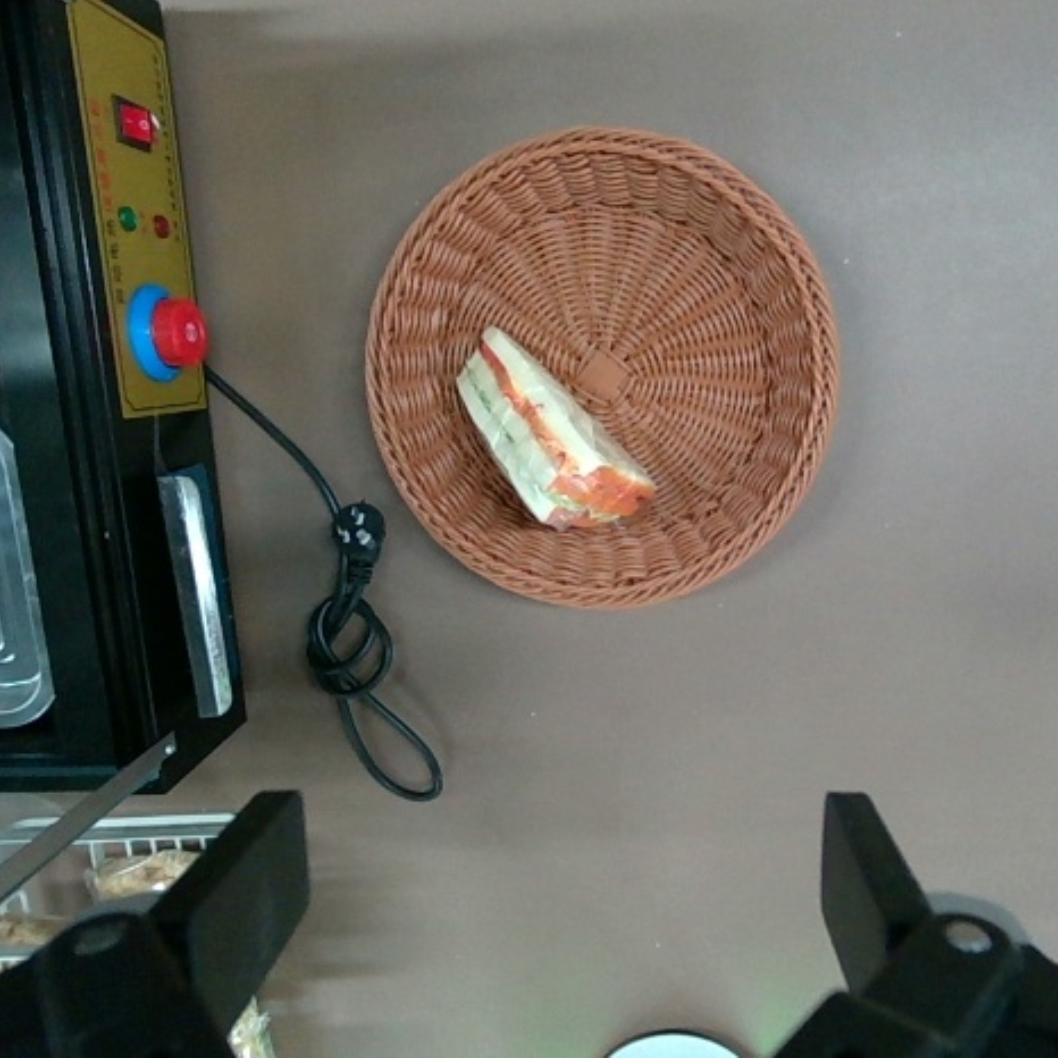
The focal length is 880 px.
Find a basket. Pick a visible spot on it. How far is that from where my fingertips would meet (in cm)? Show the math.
Where the fingertips would meet: at (571, 807), depth ≈ 16.3 cm
Basket: at (698, 266), depth ≈ 56.5 cm
Ahead = object depth − fingertip depth = 56.5 − 16.3 = 40.2 cm
Right of the fingertips ≈ 5.1 cm
Down from the fingertips ≈ -21.8 cm
Straight-line distance = √(ahead² + right² + down²) = √(40.2² + 5.1² + (-21.8)²) = 46.0 cm
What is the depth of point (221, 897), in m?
0.117
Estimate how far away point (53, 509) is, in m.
0.476
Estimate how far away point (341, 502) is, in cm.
62.0
